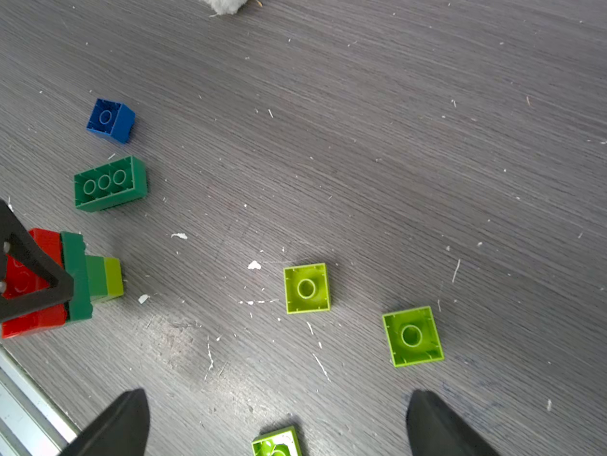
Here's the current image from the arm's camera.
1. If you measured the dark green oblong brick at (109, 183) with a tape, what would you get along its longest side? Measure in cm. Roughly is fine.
7 cm
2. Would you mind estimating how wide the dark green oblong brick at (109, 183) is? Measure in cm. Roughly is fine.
4 cm
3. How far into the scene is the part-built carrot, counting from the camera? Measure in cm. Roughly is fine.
24 cm
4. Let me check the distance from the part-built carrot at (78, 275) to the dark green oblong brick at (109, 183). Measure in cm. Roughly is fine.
9 cm
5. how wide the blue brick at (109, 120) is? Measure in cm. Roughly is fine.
4 cm
